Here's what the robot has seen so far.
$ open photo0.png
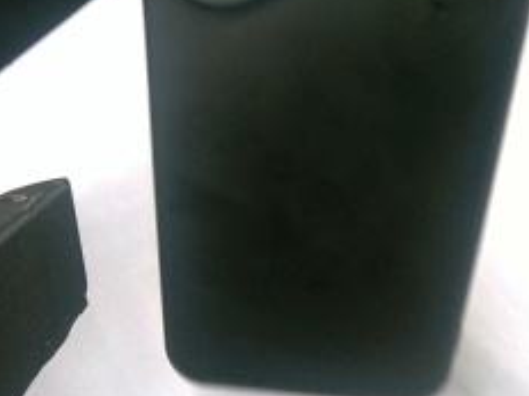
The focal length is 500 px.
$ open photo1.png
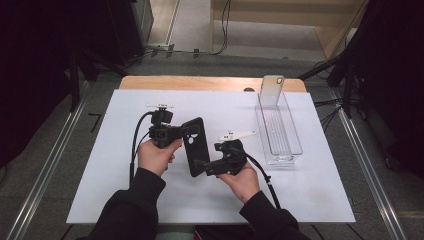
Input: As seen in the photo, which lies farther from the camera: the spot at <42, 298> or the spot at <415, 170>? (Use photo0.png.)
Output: spot at <415, 170>
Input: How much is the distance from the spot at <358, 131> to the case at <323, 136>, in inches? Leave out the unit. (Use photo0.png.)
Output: 0.3
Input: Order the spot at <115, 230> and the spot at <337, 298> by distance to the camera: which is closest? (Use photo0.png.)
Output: spot at <337, 298>
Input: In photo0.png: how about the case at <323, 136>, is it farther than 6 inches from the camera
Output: Nope
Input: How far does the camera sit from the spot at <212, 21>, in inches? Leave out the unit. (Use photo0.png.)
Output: 3.8
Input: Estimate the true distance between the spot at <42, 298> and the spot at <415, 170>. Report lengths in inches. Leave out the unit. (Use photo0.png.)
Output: 2.9
